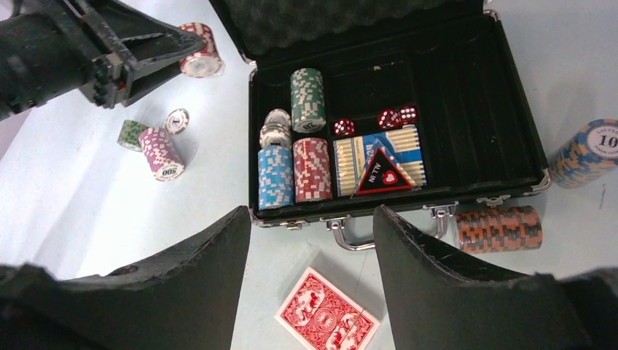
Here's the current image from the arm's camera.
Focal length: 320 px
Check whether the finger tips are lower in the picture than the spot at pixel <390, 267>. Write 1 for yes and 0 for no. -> 0.
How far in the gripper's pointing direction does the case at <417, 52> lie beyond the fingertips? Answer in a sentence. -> The remaining forward travel before the fingers are even with the case at <417, 52> is 0.265 meters.
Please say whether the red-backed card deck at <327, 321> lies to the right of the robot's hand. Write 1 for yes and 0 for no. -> 1
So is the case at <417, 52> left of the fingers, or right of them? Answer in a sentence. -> Compared with the jaws, the case at <417, 52> is off to the right.
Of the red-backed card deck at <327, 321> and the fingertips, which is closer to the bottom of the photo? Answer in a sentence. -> The red-backed card deck at <327, 321> is closer to the bottom edge than the fingertips.
